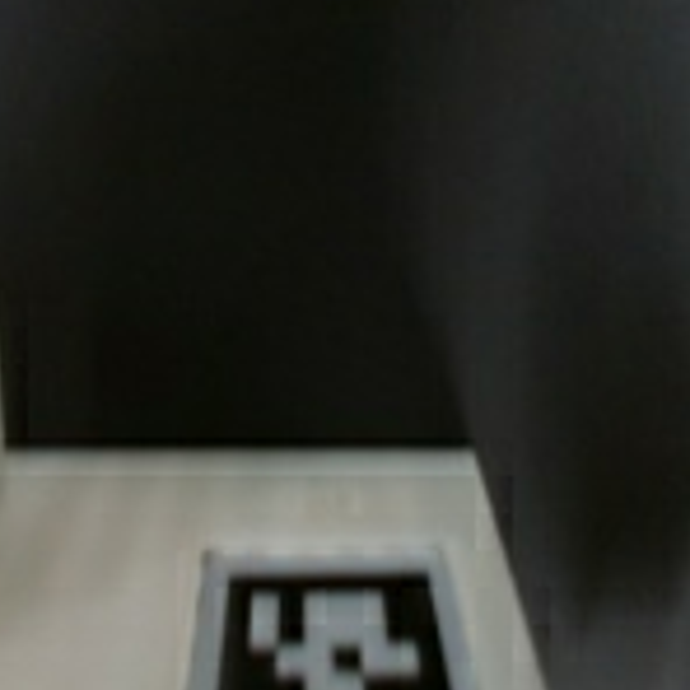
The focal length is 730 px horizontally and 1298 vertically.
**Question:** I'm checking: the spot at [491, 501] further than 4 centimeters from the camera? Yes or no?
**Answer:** Yes.

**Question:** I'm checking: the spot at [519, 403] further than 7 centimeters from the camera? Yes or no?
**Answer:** Yes.

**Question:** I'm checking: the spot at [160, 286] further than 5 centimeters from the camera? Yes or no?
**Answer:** Yes.

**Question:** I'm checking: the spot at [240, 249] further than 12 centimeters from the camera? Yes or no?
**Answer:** No.

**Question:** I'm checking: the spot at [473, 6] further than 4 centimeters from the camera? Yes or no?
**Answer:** Yes.

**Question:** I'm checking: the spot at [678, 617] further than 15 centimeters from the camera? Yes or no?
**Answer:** No.

